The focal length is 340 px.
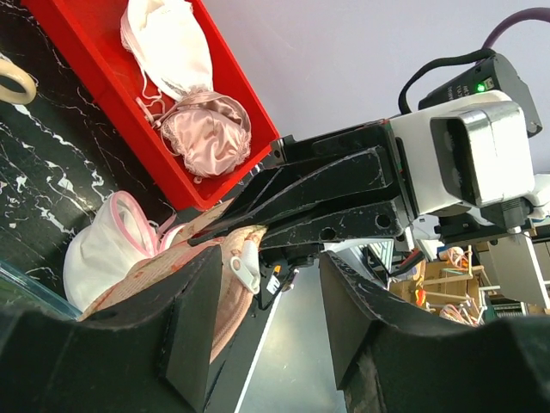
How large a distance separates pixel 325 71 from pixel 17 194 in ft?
1.96

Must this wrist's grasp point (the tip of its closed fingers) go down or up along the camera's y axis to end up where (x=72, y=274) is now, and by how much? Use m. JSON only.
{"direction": "down", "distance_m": 0.053}

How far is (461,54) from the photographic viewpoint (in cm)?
62.2

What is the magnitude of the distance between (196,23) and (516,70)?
1.932 ft

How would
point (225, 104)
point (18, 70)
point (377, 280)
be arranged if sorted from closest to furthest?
point (18, 70), point (225, 104), point (377, 280)

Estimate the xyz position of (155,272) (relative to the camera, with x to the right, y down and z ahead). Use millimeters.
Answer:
(-70, 36, 192)

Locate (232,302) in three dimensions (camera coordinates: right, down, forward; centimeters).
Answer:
(-2.0, 4.2, 15.3)

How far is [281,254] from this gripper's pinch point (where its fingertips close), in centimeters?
51.0

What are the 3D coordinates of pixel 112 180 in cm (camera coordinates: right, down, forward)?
(-24.0, -4.3, 48.7)

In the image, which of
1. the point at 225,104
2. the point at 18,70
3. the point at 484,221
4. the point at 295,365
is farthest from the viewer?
the point at 295,365

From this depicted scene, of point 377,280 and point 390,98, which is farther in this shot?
point 377,280

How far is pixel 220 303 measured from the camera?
0.498 ft

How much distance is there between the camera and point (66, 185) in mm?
437

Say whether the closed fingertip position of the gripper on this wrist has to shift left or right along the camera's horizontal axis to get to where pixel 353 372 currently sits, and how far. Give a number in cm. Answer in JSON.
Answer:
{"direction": "right", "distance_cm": 2.3}

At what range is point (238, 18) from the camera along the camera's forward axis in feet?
2.29

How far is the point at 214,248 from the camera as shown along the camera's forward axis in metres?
0.14

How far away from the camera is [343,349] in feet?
0.34

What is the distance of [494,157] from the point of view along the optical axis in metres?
0.14

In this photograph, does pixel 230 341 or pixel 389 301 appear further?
pixel 230 341

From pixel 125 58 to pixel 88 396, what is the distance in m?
0.62

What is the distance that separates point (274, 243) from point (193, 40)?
0.54 m

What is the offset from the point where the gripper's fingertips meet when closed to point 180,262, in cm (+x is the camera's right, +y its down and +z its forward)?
(-5.2, 1.1, 4.1)

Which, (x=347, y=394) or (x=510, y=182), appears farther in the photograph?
(x=510, y=182)

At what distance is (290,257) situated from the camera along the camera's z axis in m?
0.63

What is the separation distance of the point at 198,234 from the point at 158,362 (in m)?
0.14

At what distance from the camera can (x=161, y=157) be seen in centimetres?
47.7

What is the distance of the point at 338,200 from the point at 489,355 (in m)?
0.16
